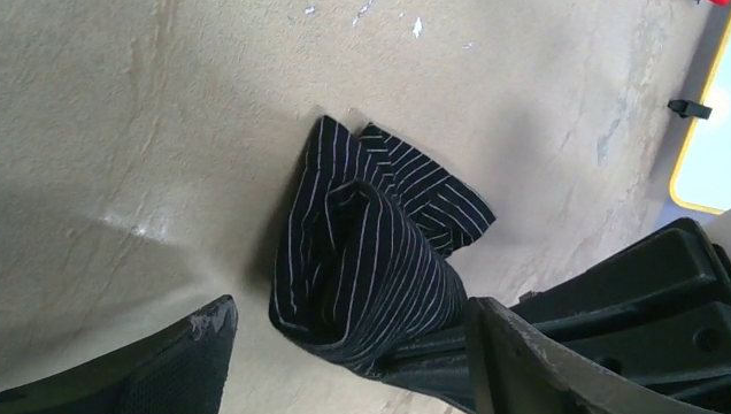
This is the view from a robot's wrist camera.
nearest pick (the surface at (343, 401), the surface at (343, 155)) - the surface at (343, 155)
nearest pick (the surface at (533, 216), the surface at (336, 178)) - the surface at (336, 178)
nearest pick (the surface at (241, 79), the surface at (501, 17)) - the surface at (241, 79)
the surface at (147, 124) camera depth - 13.1 centimetres
